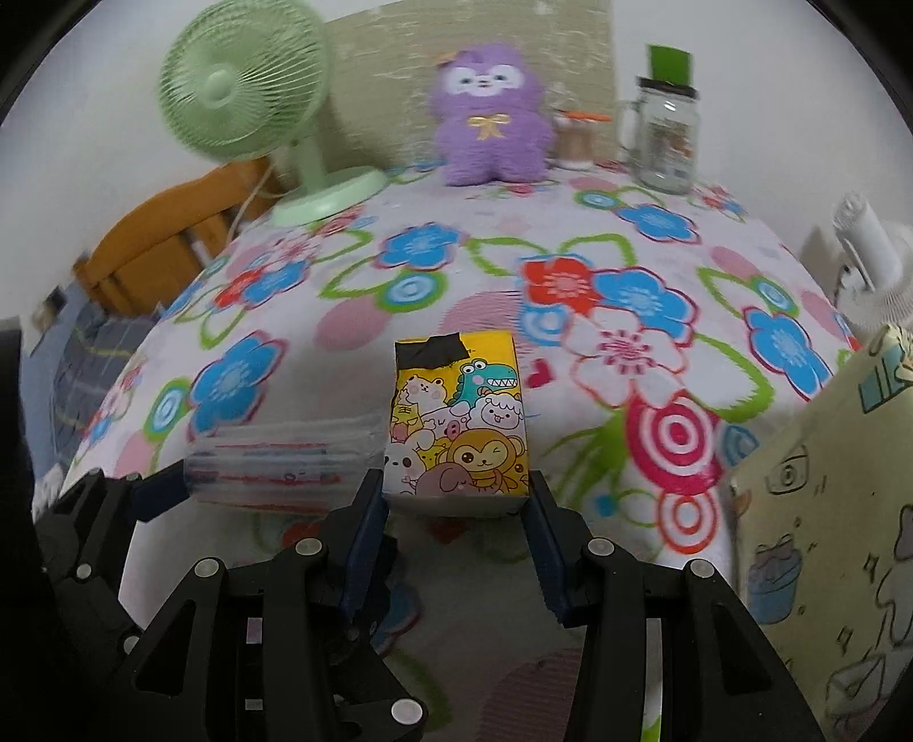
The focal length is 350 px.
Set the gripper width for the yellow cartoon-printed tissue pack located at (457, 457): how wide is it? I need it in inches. 1.8 inches.
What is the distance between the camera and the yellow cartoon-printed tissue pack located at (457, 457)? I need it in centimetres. 11.3 centimetres.
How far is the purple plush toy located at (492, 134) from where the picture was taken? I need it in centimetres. 30.4 centimetres.
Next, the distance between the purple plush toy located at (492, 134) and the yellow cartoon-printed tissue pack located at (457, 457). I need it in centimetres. 35.6 centimetres.
